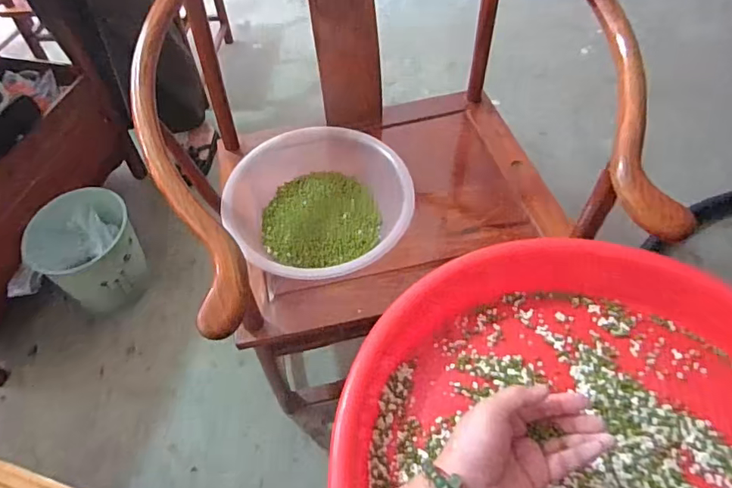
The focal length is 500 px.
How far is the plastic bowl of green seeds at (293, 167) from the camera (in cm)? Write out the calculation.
Edges: (220, 204), (415, 204)
Actual size ≈ 32.6 cm
Size in the image = 415 − 220 = 195 px
Depth = focal length × actual size / size in the image = 500 × 32.6 / 195 = 83.6 cm
